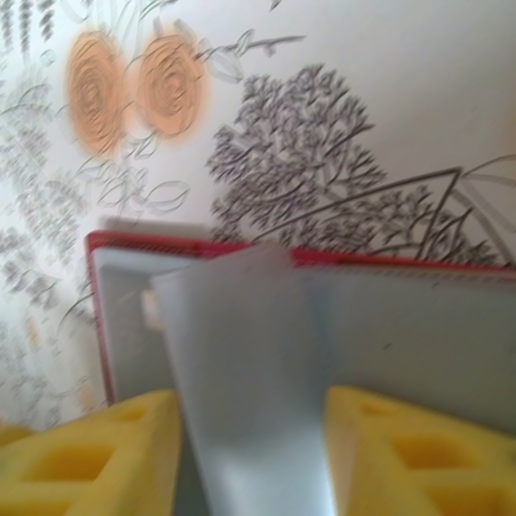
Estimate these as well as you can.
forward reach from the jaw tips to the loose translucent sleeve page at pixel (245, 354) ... 0.6 centimeters.
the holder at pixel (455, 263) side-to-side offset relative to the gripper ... Right by 3.4 centimeters.
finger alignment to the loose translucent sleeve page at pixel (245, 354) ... Left by 0.2 centimeters, up by 0.9 centimeters.
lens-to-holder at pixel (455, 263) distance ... 7.7 centimeters.
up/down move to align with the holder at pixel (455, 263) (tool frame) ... Up by 3.5 centimeters.
